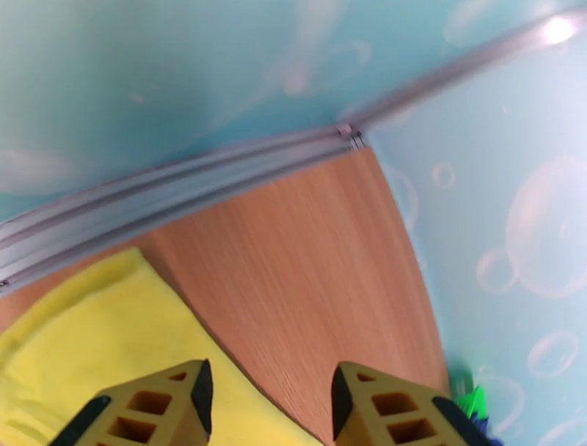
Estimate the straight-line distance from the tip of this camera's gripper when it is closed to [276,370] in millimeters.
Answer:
217

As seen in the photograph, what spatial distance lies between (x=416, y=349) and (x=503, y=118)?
1.468 ft

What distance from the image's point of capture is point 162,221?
264 mm

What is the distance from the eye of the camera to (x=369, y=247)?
0.44 m

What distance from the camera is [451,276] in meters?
0.58

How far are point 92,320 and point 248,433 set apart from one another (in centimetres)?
17.3

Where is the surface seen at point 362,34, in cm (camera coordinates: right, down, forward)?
(7.1, -15.5, 20.6)

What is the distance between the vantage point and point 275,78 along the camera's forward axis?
228 millimetres

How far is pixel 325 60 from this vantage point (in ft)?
0.75

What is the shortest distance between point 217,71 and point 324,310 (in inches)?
10.92

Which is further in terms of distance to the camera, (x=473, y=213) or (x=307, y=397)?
(x=473, y=213)

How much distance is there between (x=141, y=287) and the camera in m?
0.23

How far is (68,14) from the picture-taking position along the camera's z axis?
0.07 metres

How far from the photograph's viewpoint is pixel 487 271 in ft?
1.71

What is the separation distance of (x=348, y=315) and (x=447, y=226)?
342mm

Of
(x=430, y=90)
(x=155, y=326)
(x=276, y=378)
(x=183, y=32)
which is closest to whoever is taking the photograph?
(x=183, y=32)

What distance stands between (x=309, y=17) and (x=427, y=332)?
539 mm

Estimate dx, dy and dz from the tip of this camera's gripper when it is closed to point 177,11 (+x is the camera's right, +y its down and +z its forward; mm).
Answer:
(-49, -149, 21)

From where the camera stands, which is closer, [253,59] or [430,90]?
[253,59]

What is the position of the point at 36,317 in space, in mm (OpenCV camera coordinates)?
(-178, 68, 166)

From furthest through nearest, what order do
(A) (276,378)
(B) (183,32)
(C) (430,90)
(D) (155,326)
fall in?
(C) (430,90)
(A) (276,378)
(D) (155,326)
(B) (183,32)

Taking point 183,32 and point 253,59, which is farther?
point 253,59

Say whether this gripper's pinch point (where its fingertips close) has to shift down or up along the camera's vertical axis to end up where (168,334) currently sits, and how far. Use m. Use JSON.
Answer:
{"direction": "down", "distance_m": 0.039}

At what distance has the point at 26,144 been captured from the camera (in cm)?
13.0

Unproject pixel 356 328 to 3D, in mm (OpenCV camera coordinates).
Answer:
(105, 133, 376)

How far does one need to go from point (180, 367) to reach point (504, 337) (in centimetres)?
74.0

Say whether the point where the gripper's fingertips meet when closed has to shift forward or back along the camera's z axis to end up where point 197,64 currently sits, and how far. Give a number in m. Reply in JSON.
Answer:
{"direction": "forward", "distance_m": 0.074}
